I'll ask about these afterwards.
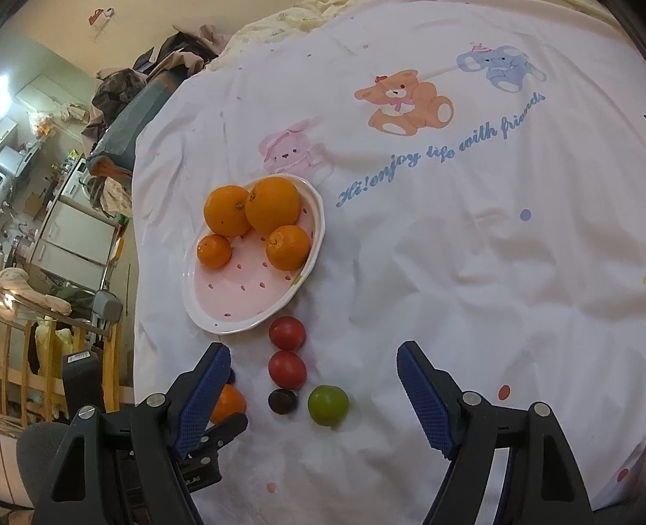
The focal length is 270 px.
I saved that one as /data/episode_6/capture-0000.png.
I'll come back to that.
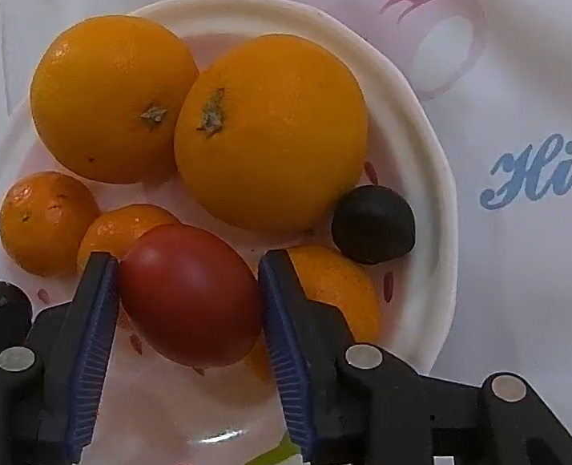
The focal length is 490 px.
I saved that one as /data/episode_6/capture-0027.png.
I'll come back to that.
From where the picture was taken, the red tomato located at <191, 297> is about 4 inches away.
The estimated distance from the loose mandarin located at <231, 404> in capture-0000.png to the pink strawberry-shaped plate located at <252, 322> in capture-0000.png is 3 inches.
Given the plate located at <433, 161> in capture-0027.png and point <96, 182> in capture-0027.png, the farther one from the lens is point <96, 182> in capture-0027.png.
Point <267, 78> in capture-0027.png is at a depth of 5 inches.
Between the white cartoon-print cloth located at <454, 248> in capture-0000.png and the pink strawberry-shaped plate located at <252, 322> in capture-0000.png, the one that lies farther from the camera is the pink strawberry-shaped plate.
